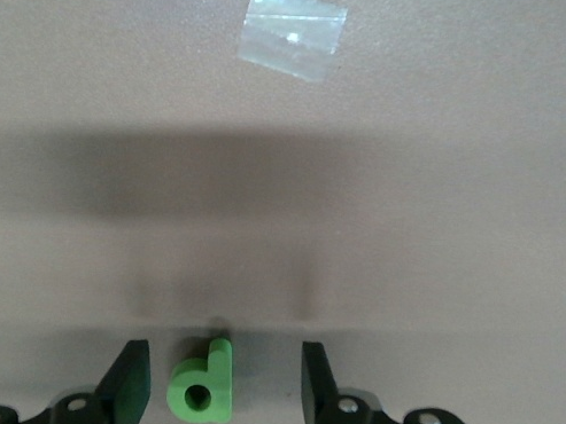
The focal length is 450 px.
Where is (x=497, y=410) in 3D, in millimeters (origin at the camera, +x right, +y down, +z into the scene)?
(85, 79, 181)

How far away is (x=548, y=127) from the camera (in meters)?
0.152

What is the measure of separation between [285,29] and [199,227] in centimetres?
7.2

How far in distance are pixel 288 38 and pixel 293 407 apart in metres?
0.138

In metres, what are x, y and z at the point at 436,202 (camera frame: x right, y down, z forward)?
(0.053, -0.003, 0.157)

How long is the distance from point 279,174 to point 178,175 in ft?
0.114

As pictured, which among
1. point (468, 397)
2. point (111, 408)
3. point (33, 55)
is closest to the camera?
point (111, 408)

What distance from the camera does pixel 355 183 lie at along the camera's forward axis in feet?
0.507

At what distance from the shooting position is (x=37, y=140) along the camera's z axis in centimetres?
14.5

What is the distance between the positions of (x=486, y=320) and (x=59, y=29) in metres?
0.181

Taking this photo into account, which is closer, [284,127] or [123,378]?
[123,378]

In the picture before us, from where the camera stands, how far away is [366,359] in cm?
17.3

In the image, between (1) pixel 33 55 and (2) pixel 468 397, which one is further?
(2) pixel 468 397

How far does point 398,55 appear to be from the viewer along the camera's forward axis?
5.67 inches

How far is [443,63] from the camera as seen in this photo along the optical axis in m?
0.145

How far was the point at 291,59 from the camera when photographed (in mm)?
143

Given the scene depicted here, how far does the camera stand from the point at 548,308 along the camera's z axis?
0.558ft

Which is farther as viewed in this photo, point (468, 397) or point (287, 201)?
point (468, 397)

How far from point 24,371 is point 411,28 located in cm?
18.8

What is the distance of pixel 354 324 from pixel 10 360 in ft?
0.437

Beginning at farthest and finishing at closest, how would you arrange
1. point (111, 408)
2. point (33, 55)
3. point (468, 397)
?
point (468, 397)
point (33, 55)
point (111, 408)

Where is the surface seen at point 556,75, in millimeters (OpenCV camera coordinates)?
(89, -45, 148)

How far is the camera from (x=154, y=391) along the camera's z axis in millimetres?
173
